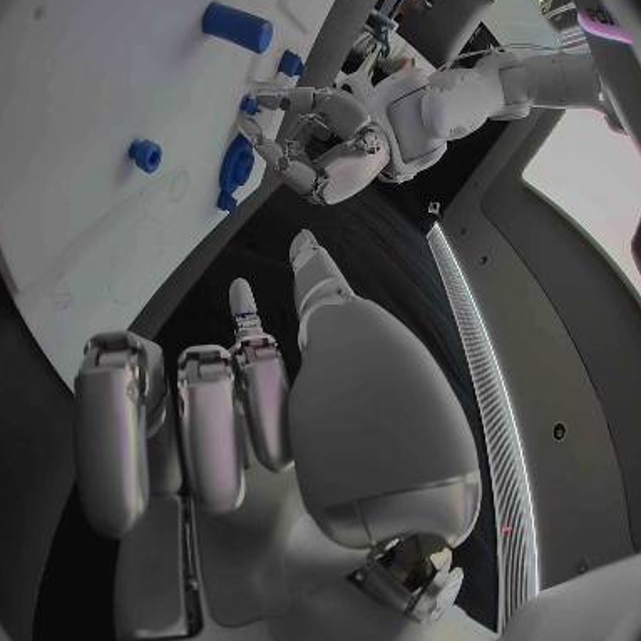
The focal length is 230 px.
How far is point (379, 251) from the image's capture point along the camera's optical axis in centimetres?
167.8

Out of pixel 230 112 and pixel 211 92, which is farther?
pixel 230 112

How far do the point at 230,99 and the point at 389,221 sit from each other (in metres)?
2.384

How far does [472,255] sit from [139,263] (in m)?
2.925

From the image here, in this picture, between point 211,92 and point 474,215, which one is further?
point 474,215

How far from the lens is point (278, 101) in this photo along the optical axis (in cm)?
18.8

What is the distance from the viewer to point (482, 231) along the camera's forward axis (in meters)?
2.195

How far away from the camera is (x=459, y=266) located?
2.376 m

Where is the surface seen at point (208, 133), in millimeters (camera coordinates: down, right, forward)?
(-131, -95, 154)

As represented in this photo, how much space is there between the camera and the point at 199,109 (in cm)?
12.5

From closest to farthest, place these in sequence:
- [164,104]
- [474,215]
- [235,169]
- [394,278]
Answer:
[164,104] < [235,169] < [394,278] < [474,215]

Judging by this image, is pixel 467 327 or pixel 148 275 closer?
pixel 148 275

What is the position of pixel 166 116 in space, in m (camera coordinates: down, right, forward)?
(-0.103, -0.093, 0.097)

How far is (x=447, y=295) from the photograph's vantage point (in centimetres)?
226.0

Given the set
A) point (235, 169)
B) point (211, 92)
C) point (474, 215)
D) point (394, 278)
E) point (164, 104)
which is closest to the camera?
point (164, 104)

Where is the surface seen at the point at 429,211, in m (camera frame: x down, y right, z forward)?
(-1.296, 1.635, 3.011)

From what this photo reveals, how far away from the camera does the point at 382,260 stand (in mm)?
1643

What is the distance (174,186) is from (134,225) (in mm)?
46

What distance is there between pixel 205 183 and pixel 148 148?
0.130 metres

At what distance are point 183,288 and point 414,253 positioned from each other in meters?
2.322

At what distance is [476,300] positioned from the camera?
6.685ft

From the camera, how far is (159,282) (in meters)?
0.196
